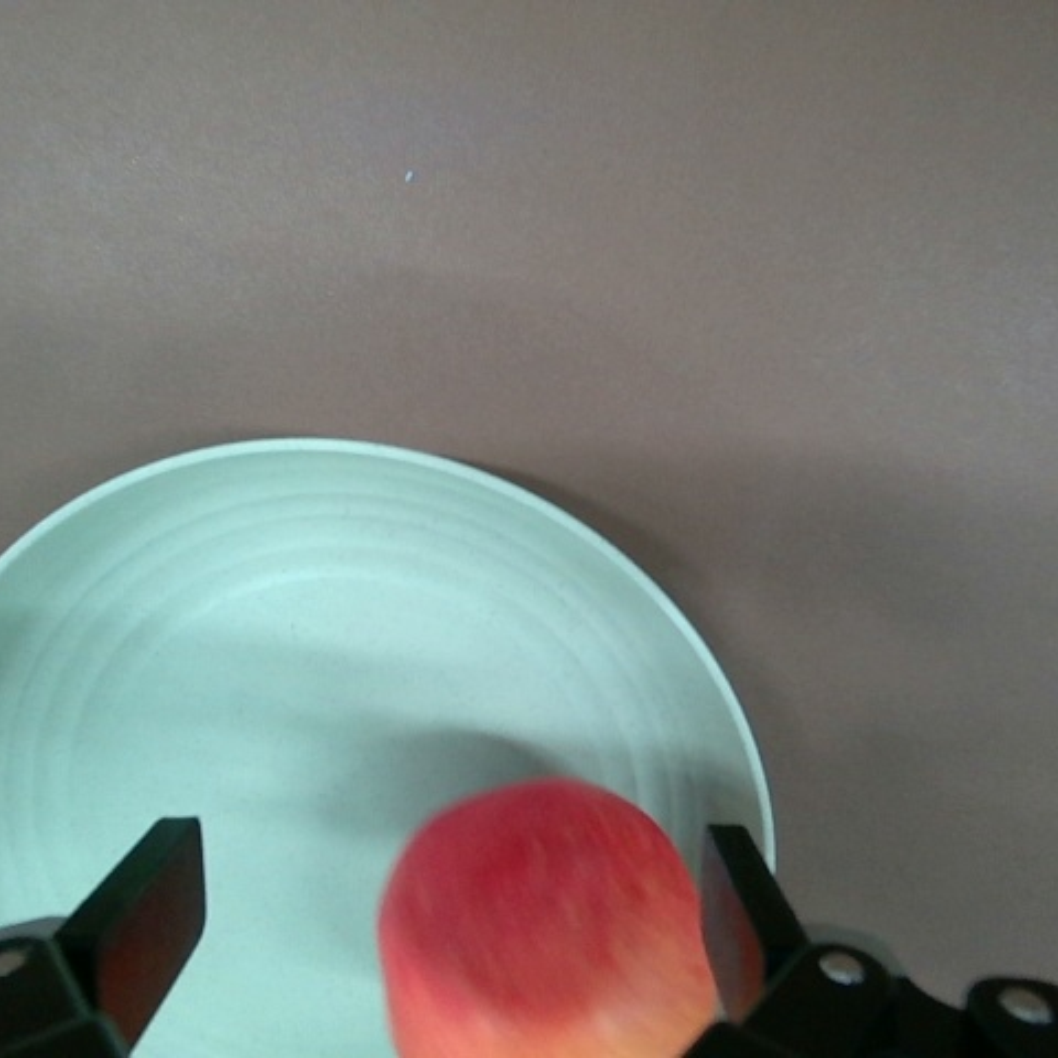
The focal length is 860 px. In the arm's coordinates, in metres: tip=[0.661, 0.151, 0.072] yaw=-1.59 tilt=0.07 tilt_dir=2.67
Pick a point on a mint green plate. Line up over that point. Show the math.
Mint green plate: at (298, 644)
Where the gripper would land: (481, 712)
Offset right in the picture ≈ -0.048 m
Offset up in the picture ≈ 0.019 m
Picture right, in the arm's axes = (cos(yaw), sin(yaw)) = (cos(-1.59), sin(-1.59)) = (-0.019, -1.000)
Picture up, in the arm's axes = (-sin(yaw), cos(yaw)) = (1.000, -0.019)
Move = offset right × picture right + offset up × picture up = -0.048 × (-0.019, -1.000) + 0.019 × (1.000, -0.019) = (0.020, 0.048) m
Target = tip + move = (0.661, 0.151) + (0.020, 0.048) = (0.681, 0.199) m
Distance to move = √(0.020² + 0.048²) = 0.052 m
Lined up already (within 0.02 m)? 0.052 ≥ 0.02, so no
